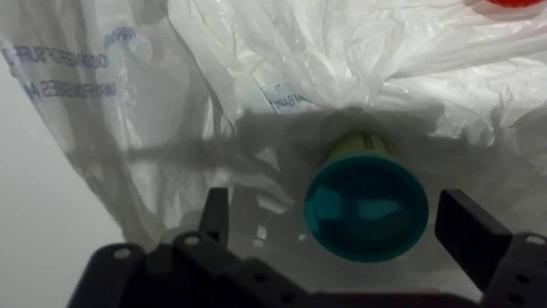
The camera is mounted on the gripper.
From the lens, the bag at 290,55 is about 19.8 cm away.
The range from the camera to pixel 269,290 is 8.8 cm.
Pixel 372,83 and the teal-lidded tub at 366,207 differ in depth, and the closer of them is the teal-lidded tub at 366,207.
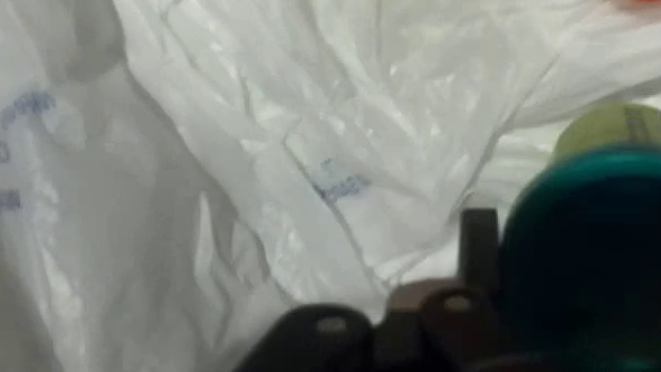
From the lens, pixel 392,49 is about 23.6 cm away.
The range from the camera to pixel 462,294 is 12.6 cm.
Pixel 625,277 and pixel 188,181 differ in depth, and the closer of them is pixel 625,277.
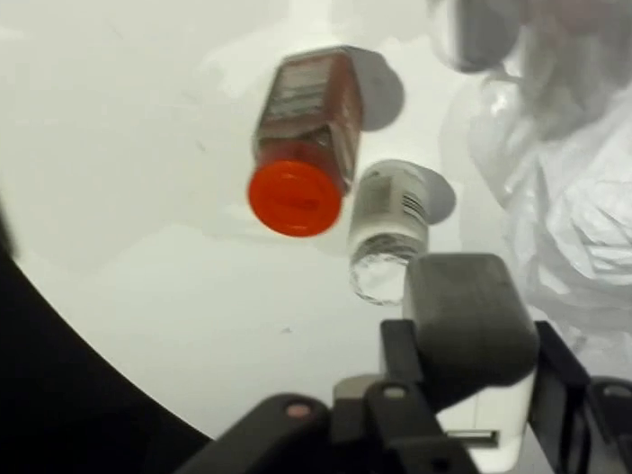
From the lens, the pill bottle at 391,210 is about 36.5 cm away.
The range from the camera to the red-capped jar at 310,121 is 30.5 cm.
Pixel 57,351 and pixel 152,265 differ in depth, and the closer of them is pixel 152,265.
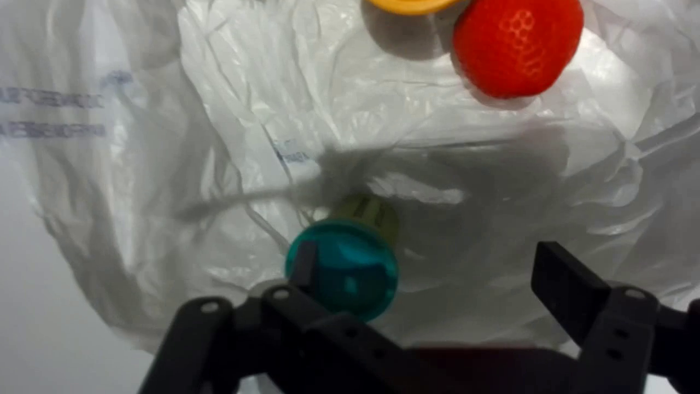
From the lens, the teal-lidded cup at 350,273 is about 17.6 cm away.
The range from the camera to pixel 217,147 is 20.5 cm.
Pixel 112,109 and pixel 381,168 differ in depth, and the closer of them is pixel 112,109.
